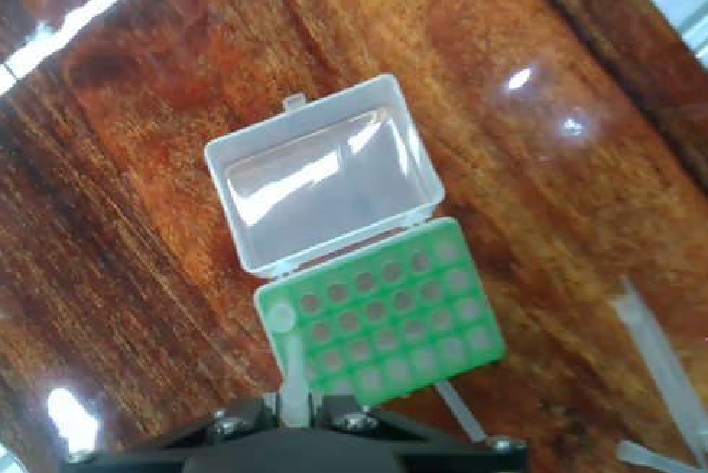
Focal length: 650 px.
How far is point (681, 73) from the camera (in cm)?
49.7
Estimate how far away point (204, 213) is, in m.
0.494
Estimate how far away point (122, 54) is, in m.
0.492
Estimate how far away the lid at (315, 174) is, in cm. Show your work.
Actual size ≈ 14.7 cm
Edges: (225, 209), (417, 135)
Apparent size = √((417 − 225)² + (209 − 135)²) = 206 px
Depth = focal length × actual size / apparent size = 650 × 14.7 / 206 = 46.4 cm
